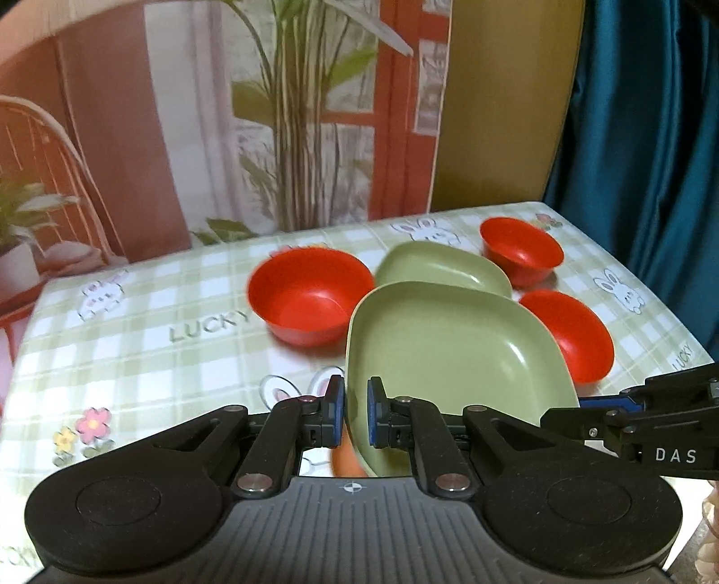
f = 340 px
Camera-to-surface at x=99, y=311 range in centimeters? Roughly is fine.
32 centimeters
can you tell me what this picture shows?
a black robot gripper holds a green dish over a table with a checked bunny-print cloth, with red bowls and another green dish around it.
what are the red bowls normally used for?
they're normally used for holding or serving food.
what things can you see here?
there are red bowls, green dishes, a table with a checked cloth, a printed backdrop, a blue curtain and some black robot grippers.
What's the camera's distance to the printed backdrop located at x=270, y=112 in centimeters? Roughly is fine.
36 centimeters
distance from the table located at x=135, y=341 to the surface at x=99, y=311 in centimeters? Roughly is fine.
9 centimeters
